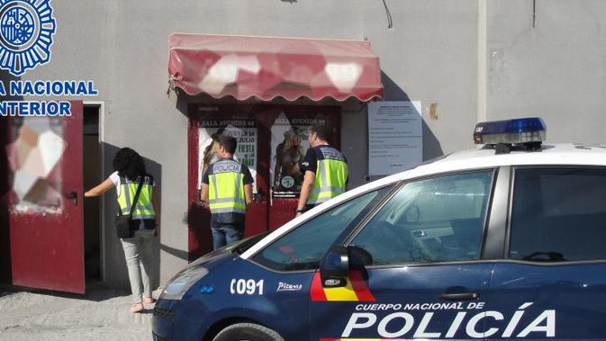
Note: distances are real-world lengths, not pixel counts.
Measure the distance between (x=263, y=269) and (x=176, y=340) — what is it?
756 mm

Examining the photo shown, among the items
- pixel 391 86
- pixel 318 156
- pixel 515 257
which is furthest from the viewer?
pixel 391 86

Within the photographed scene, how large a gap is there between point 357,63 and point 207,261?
3629 mm

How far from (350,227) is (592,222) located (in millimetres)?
1373

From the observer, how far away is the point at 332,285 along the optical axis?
407cm

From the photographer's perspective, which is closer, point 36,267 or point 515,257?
point 515,257

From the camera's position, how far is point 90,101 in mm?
7611

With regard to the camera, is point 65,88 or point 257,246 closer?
point 257,246

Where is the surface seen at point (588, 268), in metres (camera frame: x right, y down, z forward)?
(1.55, 0.53, 3.77)

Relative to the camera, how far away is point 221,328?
4.36 metres

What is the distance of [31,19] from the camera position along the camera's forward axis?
24.6ft

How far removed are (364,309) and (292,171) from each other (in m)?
4.22

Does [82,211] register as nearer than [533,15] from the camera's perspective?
Yes

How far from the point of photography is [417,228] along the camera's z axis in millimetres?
4142

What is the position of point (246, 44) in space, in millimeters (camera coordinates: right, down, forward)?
(-634, -1407, 7721)

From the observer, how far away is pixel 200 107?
7.89 metres

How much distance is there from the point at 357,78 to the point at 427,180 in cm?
356

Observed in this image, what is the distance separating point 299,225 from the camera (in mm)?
4393

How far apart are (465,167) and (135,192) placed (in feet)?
12.3

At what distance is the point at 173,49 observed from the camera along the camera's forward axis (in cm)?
729

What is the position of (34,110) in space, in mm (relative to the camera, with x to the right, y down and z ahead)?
(-2895, -651, 7398)

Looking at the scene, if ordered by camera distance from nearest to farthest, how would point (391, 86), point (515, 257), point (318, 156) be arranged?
1. point (515, 257)
2. point (318, 156)
3. point (391, 86)

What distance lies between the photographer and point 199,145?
7.88m
